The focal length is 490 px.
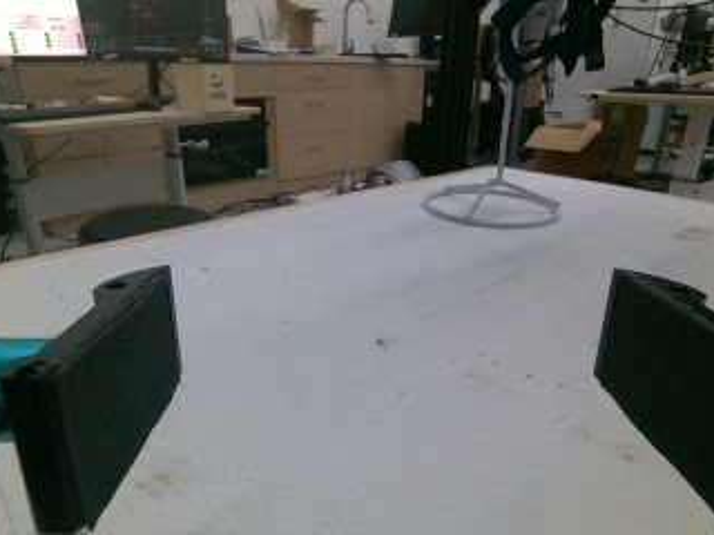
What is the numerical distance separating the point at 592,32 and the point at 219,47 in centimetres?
176.6

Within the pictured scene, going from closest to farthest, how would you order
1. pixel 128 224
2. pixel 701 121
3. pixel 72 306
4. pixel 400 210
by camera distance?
1. pixel 72 306
2. pixel 400 210
3. pixel 128 224
4. pixel 701 121

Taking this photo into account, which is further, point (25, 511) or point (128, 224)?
point (128, 224)

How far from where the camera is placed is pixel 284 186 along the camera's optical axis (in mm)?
3038

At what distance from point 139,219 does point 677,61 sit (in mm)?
2336

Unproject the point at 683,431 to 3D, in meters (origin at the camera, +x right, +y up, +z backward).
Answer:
(0.049, -0.025, -0.074)

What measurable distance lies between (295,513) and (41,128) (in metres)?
1.34

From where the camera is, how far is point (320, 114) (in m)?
3.04

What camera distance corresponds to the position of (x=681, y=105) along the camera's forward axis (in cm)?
170.1

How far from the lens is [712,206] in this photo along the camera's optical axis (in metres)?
0.54

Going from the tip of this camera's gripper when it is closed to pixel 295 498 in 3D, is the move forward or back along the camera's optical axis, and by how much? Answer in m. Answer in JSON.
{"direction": "forward", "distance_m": 0.050}

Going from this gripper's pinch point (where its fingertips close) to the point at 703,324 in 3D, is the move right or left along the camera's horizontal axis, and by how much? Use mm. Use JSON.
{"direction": "right", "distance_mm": 45}

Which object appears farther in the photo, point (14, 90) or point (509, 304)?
point (14, 90)

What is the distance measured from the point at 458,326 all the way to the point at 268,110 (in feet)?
9.11

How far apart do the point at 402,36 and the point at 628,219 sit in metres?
3.08

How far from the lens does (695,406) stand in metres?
0.07

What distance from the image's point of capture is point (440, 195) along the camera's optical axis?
553mm

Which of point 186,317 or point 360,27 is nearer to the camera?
point 186,317

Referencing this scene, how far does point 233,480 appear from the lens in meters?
0.17

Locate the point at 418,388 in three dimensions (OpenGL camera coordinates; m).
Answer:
(0.028, -0.056, -0.222)

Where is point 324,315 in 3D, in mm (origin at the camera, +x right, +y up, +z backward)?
(-19, -28, -285)

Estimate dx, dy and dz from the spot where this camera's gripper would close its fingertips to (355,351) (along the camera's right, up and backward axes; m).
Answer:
(-0.006, -0.036, -0.137)

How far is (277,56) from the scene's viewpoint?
2744 mm

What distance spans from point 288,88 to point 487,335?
2.85 m

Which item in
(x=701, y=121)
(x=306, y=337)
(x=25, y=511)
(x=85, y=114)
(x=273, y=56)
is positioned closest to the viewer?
(x=25, y=511)

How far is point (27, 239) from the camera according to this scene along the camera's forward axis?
156.4 centimetres

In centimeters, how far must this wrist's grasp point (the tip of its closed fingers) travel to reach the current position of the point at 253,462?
10.1
